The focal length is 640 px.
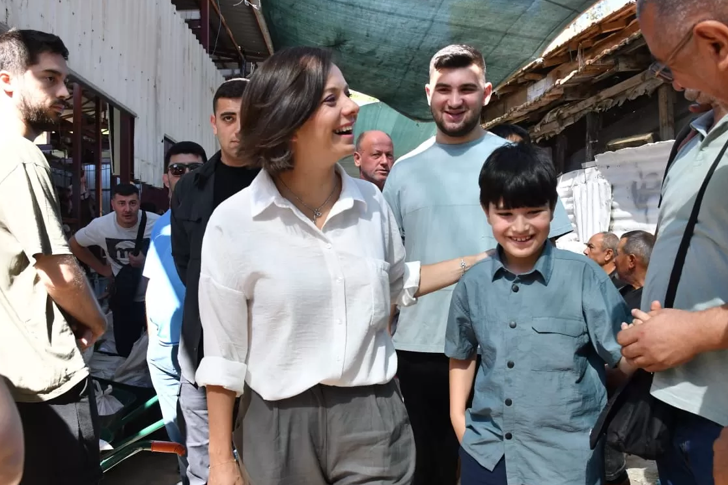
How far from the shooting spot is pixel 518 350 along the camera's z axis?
212 cm

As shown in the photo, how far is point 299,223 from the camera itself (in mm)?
1759

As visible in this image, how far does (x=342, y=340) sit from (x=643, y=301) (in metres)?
0.85

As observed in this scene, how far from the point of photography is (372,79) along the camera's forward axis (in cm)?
752

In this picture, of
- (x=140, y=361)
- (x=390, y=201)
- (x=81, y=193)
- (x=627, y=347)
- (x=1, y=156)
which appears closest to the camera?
(x=627, y=347)

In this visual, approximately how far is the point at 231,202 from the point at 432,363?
4.51ft

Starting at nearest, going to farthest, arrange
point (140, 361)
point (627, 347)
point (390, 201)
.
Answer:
point (627, 347)
point (390, 201)
point (140, 361)

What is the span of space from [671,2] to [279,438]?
1351 millimetres

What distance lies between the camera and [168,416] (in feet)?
11.5

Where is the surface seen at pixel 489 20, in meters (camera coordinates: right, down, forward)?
(1.23, -2.17, 6.29)

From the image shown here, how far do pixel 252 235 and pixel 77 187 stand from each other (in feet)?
18.3

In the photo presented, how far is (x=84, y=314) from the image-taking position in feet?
7.47

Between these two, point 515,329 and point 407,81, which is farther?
point 407,81

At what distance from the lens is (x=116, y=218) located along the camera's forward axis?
5036 mm

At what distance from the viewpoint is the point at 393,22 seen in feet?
21.1

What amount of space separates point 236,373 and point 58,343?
0.82m

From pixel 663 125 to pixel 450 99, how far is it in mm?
5157

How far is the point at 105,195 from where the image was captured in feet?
27.4

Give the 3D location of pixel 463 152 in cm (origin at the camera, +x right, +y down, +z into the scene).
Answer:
(45, -41, 289)

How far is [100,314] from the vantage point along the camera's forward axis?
7.73 ft

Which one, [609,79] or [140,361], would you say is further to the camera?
[609,79]

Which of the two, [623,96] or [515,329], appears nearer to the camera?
[515,329]

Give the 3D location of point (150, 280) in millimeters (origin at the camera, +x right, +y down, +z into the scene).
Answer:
(-1148, 207, 3415)
